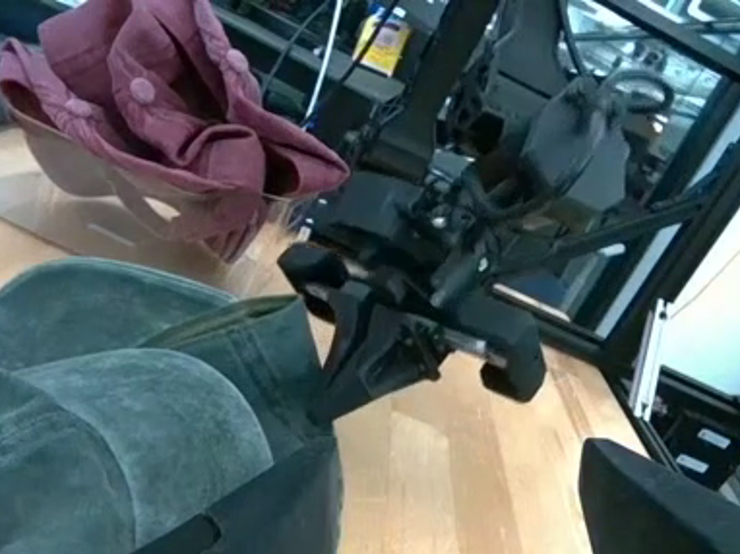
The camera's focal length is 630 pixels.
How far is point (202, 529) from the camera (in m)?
0.069
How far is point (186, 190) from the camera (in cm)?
42.8
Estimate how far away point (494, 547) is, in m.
0.401
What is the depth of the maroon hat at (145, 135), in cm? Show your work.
Real size ≈ 15.8 cm
Edge pixels: (76, 195), (241, 55)
Size in the image = √((241 - 76)² + (195 - 55)²) = 216 px
Distance = focal length · real size / size in the image = 630 · 15.8 / 216 = 46.1 cm
